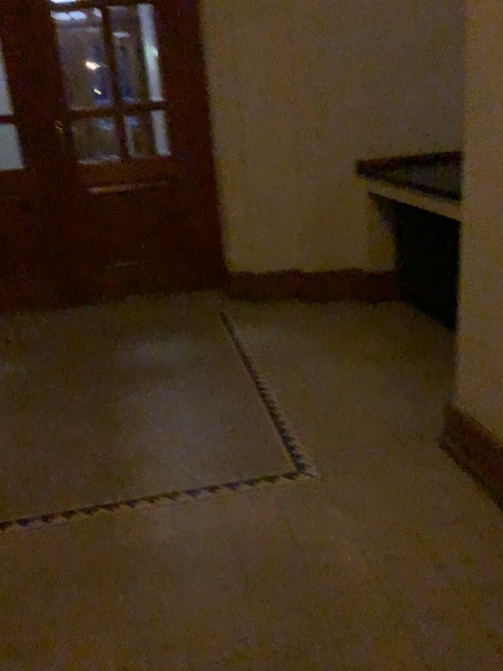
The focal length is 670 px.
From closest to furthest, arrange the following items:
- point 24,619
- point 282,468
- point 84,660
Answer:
point 84,660, point 24,619, point 282,468

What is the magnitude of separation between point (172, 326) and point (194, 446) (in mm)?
1752

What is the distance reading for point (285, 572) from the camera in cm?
215

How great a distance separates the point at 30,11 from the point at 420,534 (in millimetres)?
4269

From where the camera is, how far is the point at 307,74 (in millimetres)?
4486

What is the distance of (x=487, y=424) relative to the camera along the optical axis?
247 cm

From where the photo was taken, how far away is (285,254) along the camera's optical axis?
4919 millimetres

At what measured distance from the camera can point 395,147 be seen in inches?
180

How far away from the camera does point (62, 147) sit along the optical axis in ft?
16.2

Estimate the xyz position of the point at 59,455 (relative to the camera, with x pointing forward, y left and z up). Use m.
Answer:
(3.01, 0.87, -0.54)

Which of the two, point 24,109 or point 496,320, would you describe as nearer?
point 496,320

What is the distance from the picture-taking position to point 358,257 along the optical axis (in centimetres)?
475

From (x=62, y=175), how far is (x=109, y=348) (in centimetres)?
151

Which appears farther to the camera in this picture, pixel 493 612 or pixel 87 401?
pixel 87 401

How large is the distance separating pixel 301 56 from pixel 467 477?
308 centimetres

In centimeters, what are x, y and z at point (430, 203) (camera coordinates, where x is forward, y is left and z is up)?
(398, -105, 78)

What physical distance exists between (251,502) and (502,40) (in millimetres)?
1786

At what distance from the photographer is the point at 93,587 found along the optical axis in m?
2.14

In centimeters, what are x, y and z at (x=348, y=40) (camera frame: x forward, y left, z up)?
(437, -63, 191)

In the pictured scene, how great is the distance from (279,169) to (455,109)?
1.24m

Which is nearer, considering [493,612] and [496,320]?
[493,612]

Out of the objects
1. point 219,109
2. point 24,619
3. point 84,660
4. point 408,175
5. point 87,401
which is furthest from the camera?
point 219,109

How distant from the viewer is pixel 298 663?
1790mm
